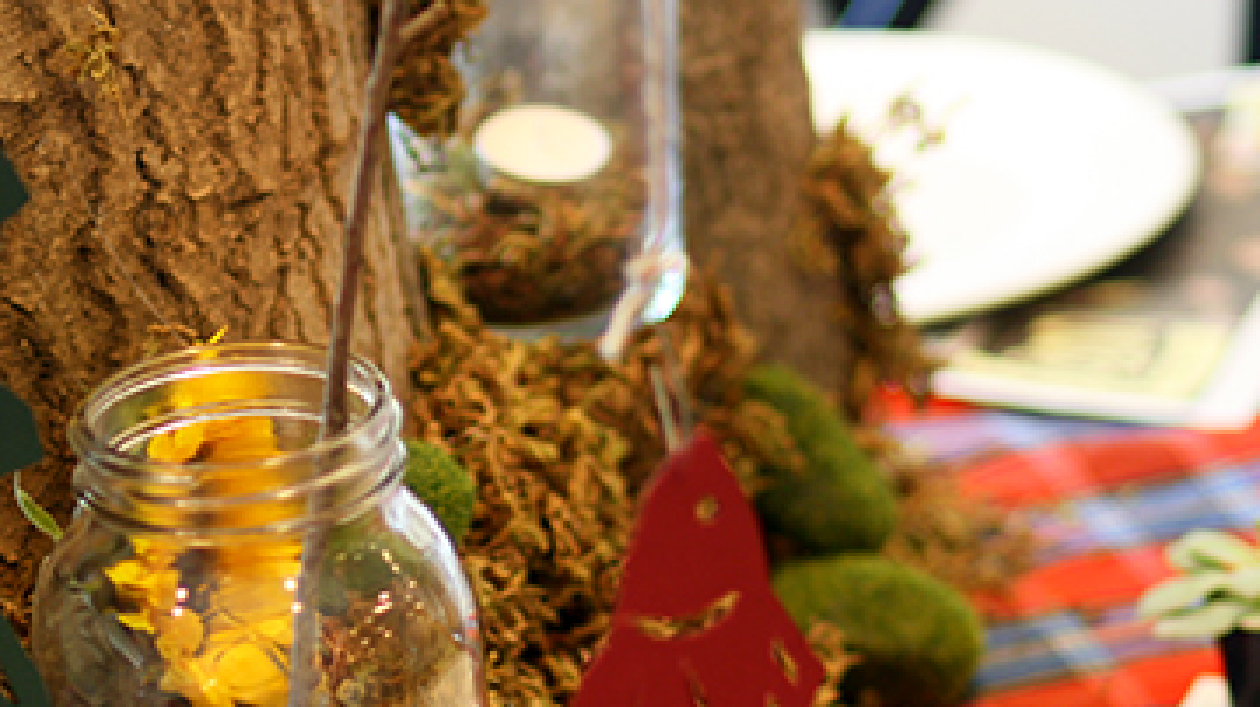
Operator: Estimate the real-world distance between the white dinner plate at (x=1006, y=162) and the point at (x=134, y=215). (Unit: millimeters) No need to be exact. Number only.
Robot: 755
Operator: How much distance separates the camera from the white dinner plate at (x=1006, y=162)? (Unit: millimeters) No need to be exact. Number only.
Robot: 1644
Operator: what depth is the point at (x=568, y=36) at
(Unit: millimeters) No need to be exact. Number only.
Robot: 1141
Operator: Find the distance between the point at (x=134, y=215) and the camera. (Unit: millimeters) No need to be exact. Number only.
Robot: 990
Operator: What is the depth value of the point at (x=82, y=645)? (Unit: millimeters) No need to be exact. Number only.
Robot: 899
